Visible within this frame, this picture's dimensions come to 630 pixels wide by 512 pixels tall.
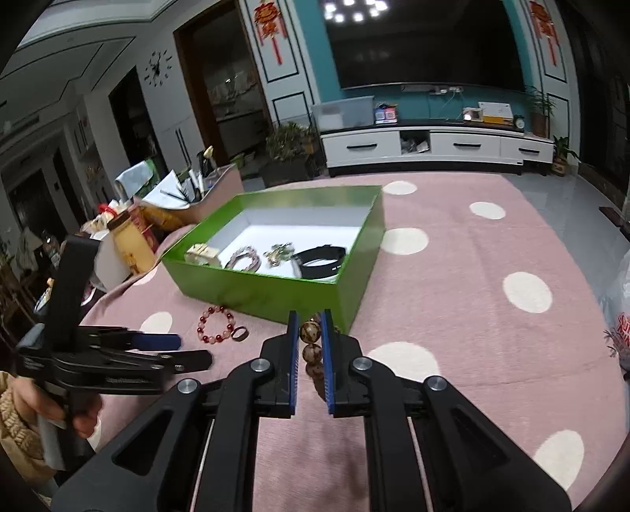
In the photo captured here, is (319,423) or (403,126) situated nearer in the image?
(319,423)

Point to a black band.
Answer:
[323,259]

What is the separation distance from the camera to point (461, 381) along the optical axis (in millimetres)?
156

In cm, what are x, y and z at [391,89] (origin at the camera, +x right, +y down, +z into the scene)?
(66.1, -138.1, 158.7)

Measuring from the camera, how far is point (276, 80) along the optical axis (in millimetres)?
1765

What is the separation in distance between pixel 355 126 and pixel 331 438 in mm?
1907

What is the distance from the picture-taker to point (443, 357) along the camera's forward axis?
7.11 inches

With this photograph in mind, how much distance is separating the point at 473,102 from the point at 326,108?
1269 mm

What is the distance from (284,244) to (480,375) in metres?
0.33

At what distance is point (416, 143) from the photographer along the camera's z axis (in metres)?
1.63

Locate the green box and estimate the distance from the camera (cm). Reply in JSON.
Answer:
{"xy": [276, 291], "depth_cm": 22.3}

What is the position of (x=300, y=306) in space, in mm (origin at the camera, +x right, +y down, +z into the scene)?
(-11, 47, 222)

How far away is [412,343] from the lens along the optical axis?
0.665 feet

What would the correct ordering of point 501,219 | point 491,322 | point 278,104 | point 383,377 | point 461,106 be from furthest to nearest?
point 278,104, point 461,106, point 501,219, point 491,322, point 383,377

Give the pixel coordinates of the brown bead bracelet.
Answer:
[311, 347]

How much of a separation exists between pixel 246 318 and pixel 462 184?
488 millimetres

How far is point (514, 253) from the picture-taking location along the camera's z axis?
0.25 metres

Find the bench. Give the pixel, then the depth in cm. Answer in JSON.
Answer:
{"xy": [453, 315], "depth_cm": 21.3}

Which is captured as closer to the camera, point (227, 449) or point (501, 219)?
point (227, 449)

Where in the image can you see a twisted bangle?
(244, 258)

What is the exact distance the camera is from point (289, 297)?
22.1 cm

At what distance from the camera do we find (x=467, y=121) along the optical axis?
1.40 meters
